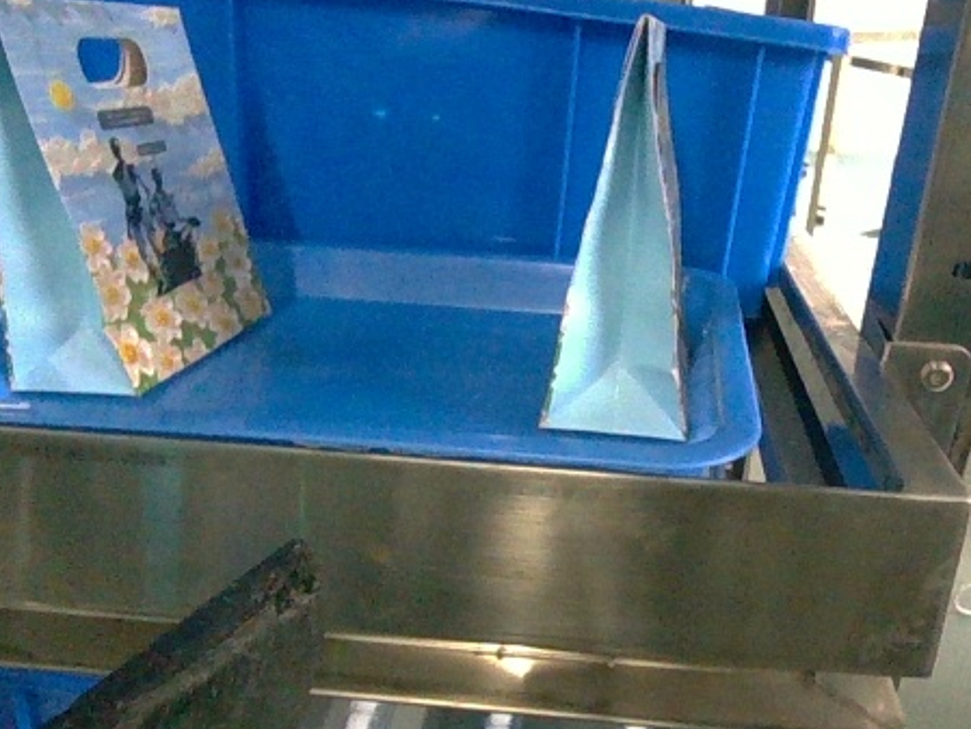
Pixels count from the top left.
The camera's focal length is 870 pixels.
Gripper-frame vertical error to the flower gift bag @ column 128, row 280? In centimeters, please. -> The gripper should go 7.8 centimeters down.
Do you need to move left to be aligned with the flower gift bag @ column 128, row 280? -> Yep
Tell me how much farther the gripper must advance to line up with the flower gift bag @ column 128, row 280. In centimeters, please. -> 25.7 centimeters in the pointing direction.
